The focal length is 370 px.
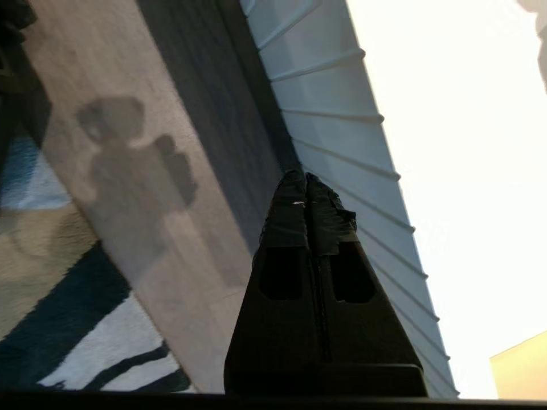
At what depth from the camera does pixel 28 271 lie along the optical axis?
506 mm

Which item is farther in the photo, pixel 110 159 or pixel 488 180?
pixel 110 159

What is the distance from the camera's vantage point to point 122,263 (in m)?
0.529

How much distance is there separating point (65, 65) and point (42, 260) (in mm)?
266

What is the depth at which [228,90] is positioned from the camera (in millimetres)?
489

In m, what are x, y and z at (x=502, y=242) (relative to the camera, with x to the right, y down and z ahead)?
(0.184, 0.030, 0.294)

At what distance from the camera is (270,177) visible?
1.762ft

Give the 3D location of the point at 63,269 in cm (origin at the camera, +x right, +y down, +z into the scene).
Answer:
(-29.9, 9.2, 51.5)

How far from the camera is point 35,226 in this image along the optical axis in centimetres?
49.1

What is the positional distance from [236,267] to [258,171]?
15.4cm

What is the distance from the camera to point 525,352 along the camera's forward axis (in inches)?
12.68

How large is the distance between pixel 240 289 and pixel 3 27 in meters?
0.451

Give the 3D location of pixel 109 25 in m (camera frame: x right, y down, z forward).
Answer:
(-0.201, -0.219, 0.444)

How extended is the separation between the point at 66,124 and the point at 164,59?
150 mm

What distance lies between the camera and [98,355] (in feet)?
1.842

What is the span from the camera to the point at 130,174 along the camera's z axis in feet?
1.628

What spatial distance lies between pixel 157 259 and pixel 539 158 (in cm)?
46.9

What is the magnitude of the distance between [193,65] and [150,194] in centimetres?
18.3

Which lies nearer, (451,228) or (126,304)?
(451,228)

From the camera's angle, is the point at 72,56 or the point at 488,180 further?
the point at 72,56

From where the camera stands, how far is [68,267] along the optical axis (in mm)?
515
